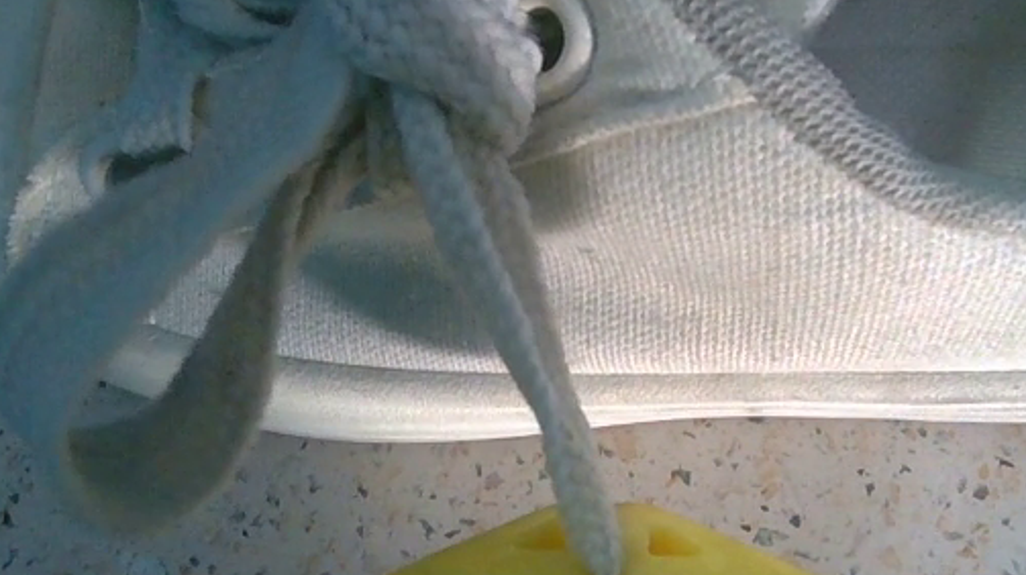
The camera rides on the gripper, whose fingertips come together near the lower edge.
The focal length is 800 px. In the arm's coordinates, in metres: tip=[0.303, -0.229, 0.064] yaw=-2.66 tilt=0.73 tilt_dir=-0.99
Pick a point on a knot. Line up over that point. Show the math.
Knot: pixel (437, 37)
Where the gripper would land: (636, 520)
Error right in the picture ≈ -0.010 m
Error up in the picture ≈ 0.044 m
Picture right, in the arm's axes = (cos(yaw), sin(yaw)) = (cos(-2.66), sin(-2.66)) = (-0.886, -0.463)
Picture up, in the arm's axes = (-sin(yaw), cos(yaw)) = (0.463, -0.886)
Move = error right × picture right + error up × picture up = -0.010 × (-0.886, -0.463) + 0.044 × (0.463, -0.886) = (0.029, -0.034) m
New position = tip + move = (0.303, -0.229) + (0.029, -0.034) = (0.332, -0.263) m
Length of the move = √(0.029² + (-0.034)²) = 0.045 m
Lined up to begin with (within 0.02 m)? 0.045 ≥ 0.02, so no
